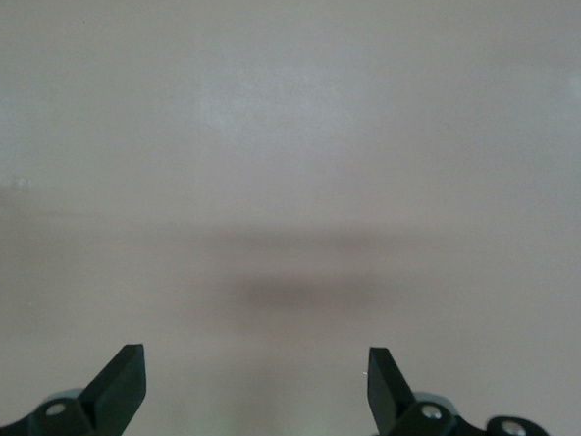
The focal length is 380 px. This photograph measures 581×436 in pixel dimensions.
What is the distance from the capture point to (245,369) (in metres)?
0.630

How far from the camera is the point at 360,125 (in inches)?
22.37

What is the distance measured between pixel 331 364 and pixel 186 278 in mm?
277

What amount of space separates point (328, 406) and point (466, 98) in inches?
21.25

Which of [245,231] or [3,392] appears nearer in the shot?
[245,231]

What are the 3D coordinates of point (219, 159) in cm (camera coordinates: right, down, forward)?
(-10.8, -8.8, 57.4)

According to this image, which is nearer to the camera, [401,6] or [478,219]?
[401,6]

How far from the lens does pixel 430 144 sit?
1.883 feet

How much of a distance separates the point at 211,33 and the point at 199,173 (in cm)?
20.3

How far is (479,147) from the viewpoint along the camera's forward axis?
575 millimetres

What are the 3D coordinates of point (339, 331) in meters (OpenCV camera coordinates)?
(0.079, 0.185, 0.621)

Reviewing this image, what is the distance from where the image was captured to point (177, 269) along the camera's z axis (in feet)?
1.971

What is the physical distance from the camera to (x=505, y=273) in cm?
60.8

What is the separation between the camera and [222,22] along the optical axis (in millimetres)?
542

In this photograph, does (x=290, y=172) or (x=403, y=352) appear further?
(x=403, y=352)

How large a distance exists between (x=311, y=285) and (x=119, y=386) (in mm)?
493

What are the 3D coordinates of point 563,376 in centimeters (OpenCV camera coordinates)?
(45.7, 26.5, 63.7)

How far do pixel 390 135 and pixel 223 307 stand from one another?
375 millimetres

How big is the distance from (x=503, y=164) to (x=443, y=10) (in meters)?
0.244

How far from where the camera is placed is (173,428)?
25.45 inches

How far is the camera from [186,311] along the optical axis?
0.612 metres
